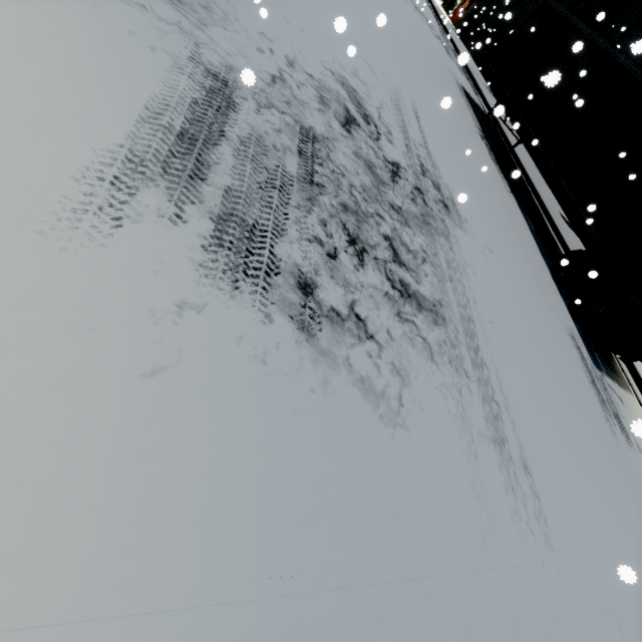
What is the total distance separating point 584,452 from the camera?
187 inches

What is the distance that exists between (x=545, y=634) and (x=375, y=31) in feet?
39.8

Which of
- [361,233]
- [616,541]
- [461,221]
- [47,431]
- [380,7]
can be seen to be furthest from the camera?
[380,7]

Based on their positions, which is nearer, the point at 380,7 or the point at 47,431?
the point at 47,431

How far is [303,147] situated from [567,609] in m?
5.13

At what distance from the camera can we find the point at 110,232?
1.80 meters

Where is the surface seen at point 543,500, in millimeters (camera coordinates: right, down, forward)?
(2375, 1914, 3432)

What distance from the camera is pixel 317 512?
184 centimetres

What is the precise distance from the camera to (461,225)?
5.91 metres

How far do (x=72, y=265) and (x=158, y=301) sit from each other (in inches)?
16.7

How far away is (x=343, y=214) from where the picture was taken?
3.46m

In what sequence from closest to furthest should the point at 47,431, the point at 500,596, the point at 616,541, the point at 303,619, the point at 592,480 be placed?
the point at 47,431, the point at 303,619, the point at 500,596, the point at 616,541, the point at 592,480

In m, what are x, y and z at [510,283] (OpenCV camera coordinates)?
(3.67, -0.73, 6.23)

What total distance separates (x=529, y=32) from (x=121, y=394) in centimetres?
1954

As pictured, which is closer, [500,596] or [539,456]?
[500,596]

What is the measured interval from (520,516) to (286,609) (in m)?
2.61

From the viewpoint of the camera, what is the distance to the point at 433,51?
15.0m

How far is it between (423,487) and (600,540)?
323 cm

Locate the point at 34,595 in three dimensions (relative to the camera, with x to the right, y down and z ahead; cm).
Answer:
(-98, 94, 110)

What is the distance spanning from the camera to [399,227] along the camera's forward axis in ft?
13.8

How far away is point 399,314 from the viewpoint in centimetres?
328

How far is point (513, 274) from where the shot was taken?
662 centimetres

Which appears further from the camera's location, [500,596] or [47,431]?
[500,596]
